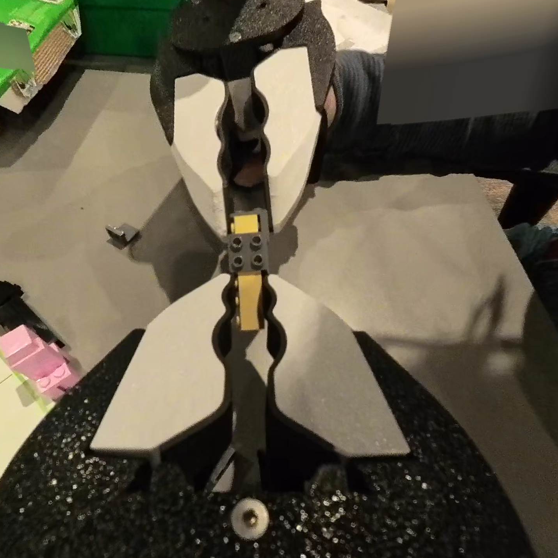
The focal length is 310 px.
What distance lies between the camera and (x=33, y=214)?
23.7 cm

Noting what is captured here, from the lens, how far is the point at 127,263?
21.3cm

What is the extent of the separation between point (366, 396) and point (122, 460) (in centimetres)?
5.5

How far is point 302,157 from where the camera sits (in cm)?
14.1

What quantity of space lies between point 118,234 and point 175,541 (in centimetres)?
21.0

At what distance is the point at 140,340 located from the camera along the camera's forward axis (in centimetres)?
8.6

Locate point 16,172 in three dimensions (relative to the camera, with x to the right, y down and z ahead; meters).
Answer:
(-0.238, -0.095, 0.268)

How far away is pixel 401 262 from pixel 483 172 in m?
0.245

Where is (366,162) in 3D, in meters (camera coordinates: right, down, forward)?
(0.075, -0.101, 0.297)

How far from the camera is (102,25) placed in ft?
1.289

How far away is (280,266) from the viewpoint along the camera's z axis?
0.220 metres

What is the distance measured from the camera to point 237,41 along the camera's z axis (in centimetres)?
16.2

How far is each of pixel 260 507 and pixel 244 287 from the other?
0.086m

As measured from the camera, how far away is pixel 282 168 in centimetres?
13.7

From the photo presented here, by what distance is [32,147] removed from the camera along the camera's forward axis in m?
0.291

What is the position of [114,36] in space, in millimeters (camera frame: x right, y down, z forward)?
(-212, -306, 401)
